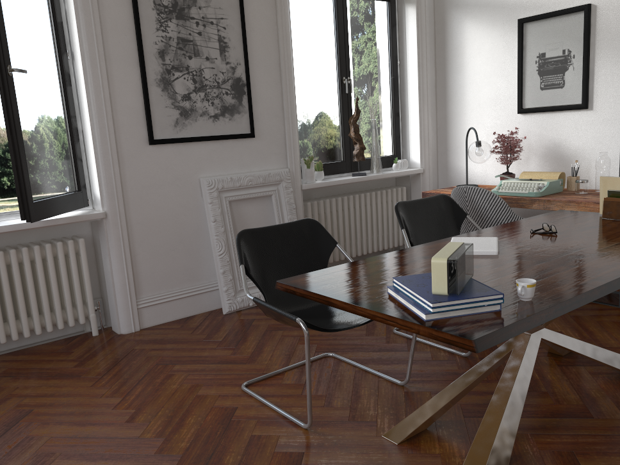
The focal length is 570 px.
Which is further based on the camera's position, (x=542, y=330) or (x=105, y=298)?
(x=105, y=298)

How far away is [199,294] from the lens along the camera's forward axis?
4.46 m

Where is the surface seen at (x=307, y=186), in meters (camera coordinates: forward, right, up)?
(4.97, -0.03, 0.40)

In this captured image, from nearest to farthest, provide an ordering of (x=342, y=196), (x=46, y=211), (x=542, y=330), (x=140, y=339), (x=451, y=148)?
(x=542, y=330) → (x=46, y=211) → (x=140, y=339) → (x=342, y=196) → (x=451, y=148)

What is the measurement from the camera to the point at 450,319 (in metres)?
1.77

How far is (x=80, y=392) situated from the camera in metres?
3.18

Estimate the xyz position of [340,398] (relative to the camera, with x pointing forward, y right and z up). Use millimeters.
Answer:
(2908, 157, -856)

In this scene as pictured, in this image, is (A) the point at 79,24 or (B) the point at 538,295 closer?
(B) the point at 538,295

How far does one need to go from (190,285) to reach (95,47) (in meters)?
1.83

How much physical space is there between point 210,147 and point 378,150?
1.85 meters

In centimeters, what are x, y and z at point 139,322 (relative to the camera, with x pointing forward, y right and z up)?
(419, -126, -67)

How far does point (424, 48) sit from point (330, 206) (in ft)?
6.11

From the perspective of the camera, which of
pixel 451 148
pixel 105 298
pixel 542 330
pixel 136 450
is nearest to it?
pixel 136 450

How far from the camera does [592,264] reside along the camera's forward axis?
231cm

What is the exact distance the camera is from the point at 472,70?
5.50m

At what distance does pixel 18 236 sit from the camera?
13.1 feet

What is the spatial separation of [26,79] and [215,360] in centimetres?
207

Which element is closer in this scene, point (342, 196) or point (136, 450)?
point (136, 450)

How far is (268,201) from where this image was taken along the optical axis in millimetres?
4773

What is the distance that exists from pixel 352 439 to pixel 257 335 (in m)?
1.51

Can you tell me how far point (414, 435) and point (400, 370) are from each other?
0.69 metres

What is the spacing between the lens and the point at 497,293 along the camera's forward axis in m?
1.82

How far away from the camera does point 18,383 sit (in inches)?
132
